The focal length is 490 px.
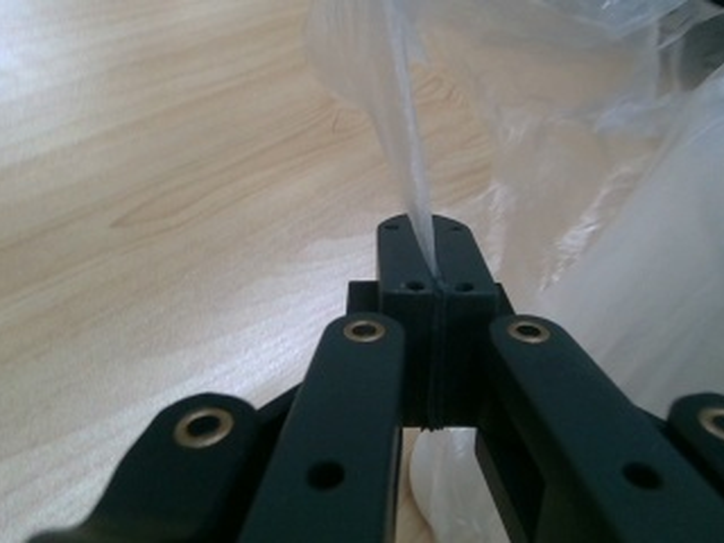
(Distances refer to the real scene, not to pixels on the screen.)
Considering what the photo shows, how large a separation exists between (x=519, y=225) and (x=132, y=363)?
0.667ft

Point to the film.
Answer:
(408,136)

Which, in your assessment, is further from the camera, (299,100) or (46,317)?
(299,100)

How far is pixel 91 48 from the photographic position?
0.254 meters

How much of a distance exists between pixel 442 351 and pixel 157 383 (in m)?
0.128

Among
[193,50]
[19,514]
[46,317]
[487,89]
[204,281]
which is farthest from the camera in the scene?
[487,89]

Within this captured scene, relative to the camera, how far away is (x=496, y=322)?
0.270 feet

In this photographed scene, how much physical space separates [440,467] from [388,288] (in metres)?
0.123

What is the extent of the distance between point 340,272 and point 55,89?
15.8cm

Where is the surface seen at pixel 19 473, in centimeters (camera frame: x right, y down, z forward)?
(-10.4, 6.2, 15.5)

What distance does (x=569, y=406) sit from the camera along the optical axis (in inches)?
2.41

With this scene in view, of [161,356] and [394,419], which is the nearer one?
[394,419]

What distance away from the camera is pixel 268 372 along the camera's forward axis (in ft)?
0.630

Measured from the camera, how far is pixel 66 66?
24.4cm

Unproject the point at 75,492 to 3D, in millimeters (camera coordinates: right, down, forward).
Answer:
(-88, 68, 156)

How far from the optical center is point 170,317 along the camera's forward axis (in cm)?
19.3

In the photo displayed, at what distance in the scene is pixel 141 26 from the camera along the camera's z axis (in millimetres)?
273

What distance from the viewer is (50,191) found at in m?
0.207
